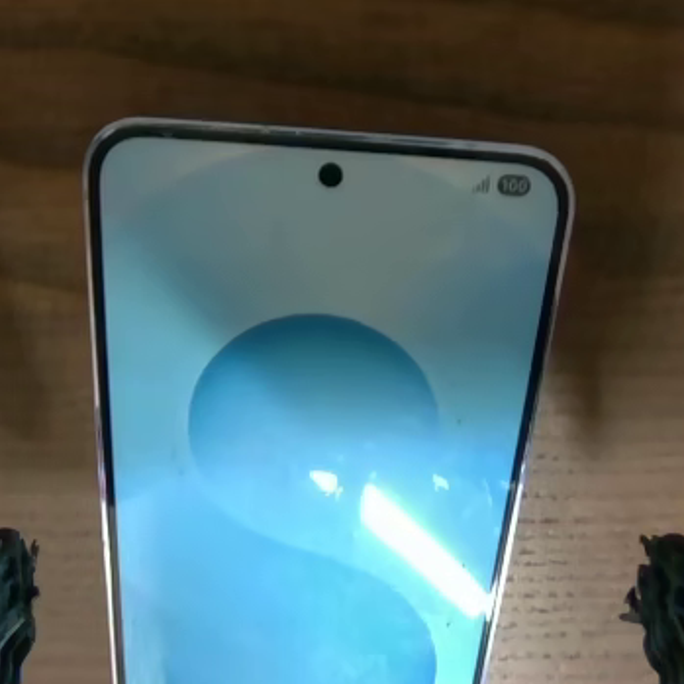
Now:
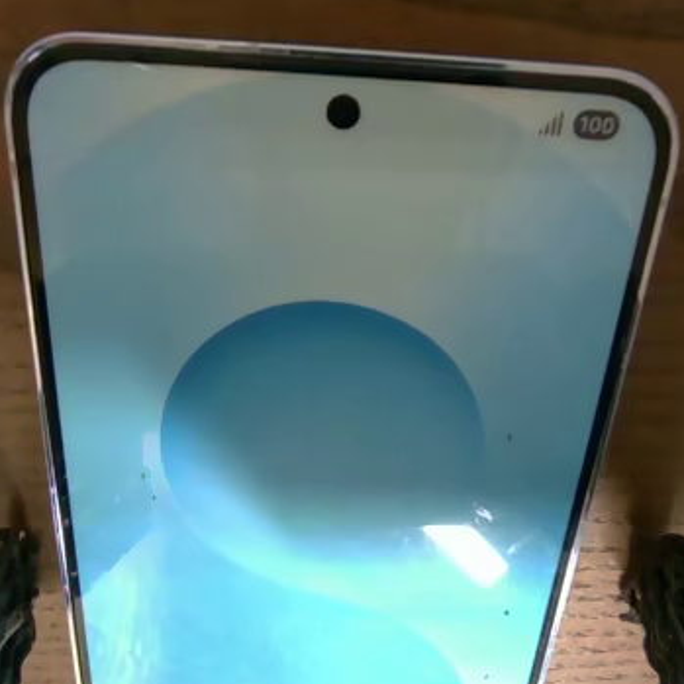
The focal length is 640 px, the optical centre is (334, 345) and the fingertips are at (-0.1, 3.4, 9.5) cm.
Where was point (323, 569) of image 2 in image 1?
[316, 534]
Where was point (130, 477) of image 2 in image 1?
[161, 453]
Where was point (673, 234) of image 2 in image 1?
[577, 266]
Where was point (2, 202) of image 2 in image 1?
[73, 239]
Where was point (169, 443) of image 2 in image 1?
[194, 426]
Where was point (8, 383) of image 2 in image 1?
[66, 380]
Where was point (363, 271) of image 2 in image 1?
[344, 293]
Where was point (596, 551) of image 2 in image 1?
[537, 522]
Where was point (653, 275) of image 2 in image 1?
[566, 297]
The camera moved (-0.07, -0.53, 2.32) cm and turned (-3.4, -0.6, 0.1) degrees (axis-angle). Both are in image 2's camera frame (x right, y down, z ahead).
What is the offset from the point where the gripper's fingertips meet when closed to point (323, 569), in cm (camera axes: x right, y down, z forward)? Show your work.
Same point in image 1: (316, 534)
Lens distortion: small
Corrected for the turn = (316, 534) rotated by (3.4, 0.6, -0.1) degrees = (323, 493)
Disparity in y = 493 - 569 = -76 px
Pixels from centre = 493 - 345 = 148 px
Depth = (focal length · move down - pixels from centre · move ahead) / disparity = (640 · (-0.53) - 148 · 2.32) / (-76) = (-339.2 - 343.36) / (-76) = -682.56 / (-76) = 9.0 cm
Right of the camera = (x - centre x) · depth / focal length = (323 - 334) · 9.0 / 640 = -0.2 cm
Down from the camera = (y - centre y) · depth / focal length = (569 - 345) · 9.0 / 640 = 3.1 cm
Offset = (right, down, depth) - fingertips = (-0.2, 3.1, 9.0) - (-0.1, 3.4, 9.5) = (-0.1, -0.3, -0.5) cm
Between the fingers? yes
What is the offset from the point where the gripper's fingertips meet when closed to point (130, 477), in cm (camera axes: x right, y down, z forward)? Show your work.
Same point in image 1: (161, 453)
Lens distortion: small
Corrected for the turn = (161, 453) rotated by (3.4, 0.6, -0.1) degrees = (170, 414)
Disparity in y = 414 - 477 = -63 px
Pixels from centre = 414 - 345 = 69 px
Depth = (focal length · move down - pixels from centre · move ahead) / disparity = (640 · (-0.53) - 69 · 2.32) / (-63) = (-339.2 - 160.08) / (-63) = -499.28 / (-63) = 7.9 cm
Right of the camera = (x - centre x) · depth / focal length = (130 - 334) · 7.9 / 640 = -2.5 cm
Down from the camera = (y - centre y) · depth / focal length = (477 - 345) · 7.9 / 640 = 1.6 cm
Offset = (right, down, depth) - fingertips = (-2.5, 1.6, 7.9) - (-0.1, 3.4, 9.5) = (-2.4, -1.8, -1.6) cm
Between the fingers? no
